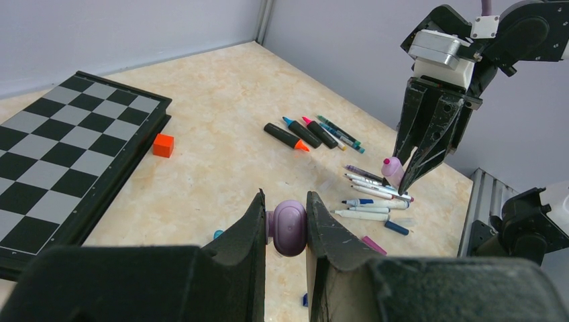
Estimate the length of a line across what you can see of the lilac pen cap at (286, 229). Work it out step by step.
Physical span ≈ 2.3 cm
Opposite edges: (286, 200), (286, 256)
Span in the image = 256 - 200 = 56 px
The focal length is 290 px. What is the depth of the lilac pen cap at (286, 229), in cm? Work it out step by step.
Distance = focal length · physical span / span in the image = 290 · 2.3 / 56 = 11.9 cm
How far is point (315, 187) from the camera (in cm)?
51.3
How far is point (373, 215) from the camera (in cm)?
49.6
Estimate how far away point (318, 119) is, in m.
0.67
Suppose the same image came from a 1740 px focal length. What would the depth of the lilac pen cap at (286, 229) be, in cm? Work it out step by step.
Distance = focal length · physical span / span in the image = 1740 · 2.3 / 56 = 71.5 cm
